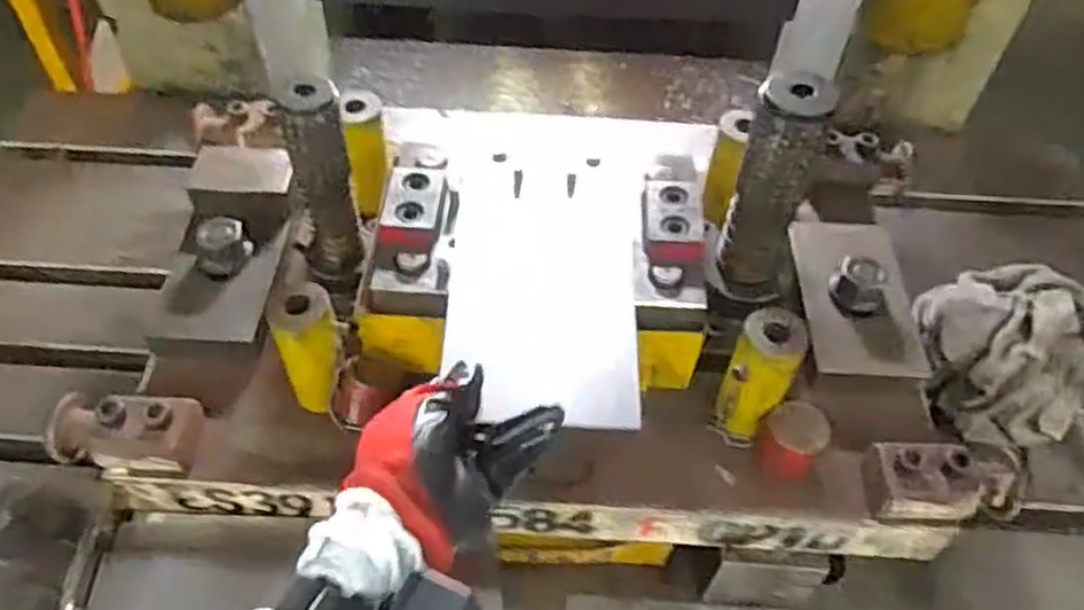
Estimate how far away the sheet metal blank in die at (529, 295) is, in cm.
54.2
